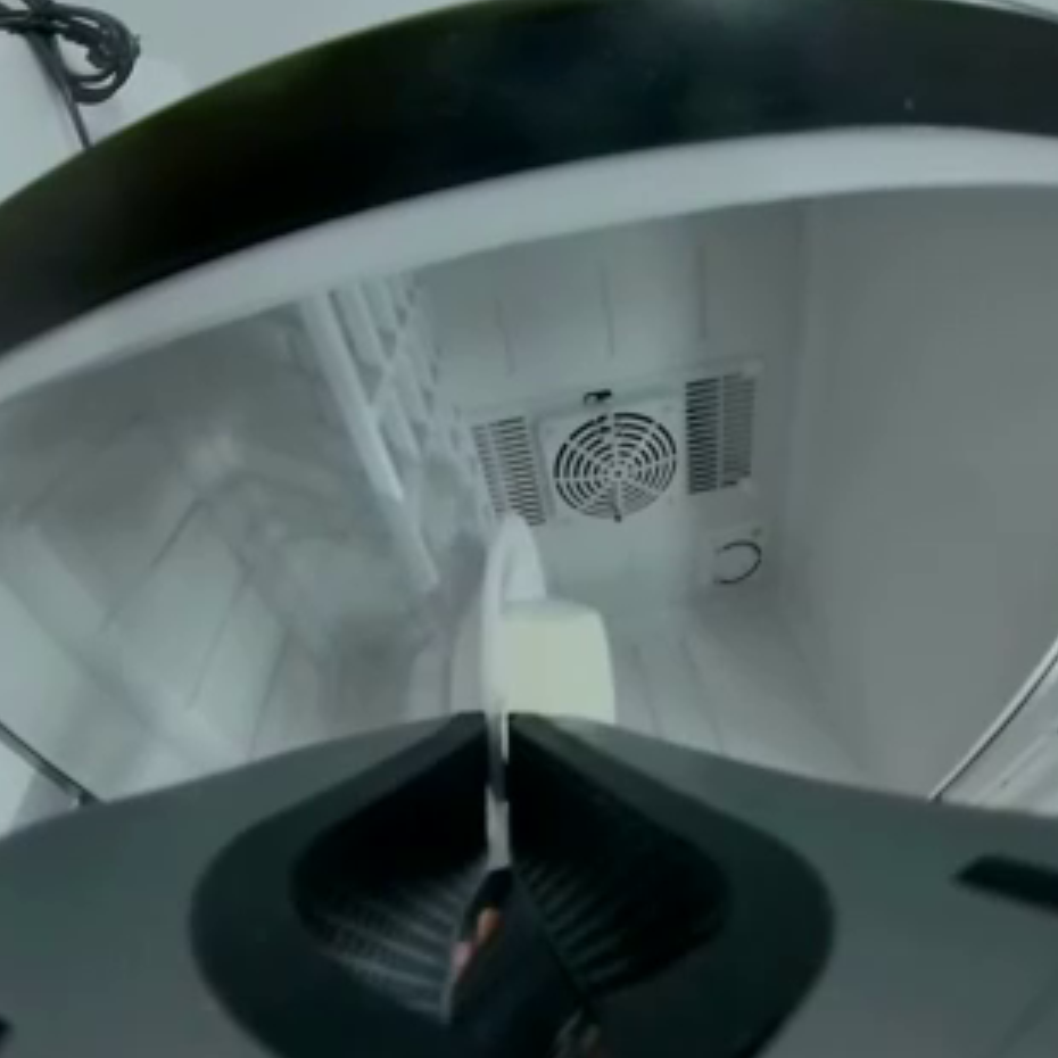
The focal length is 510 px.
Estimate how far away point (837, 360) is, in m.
0.259
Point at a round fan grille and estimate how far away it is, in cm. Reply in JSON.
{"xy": [616, 465], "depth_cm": 32.0}
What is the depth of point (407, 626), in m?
0.410
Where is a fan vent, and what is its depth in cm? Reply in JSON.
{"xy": [721, 407], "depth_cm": 31.2}
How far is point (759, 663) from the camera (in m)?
0.360
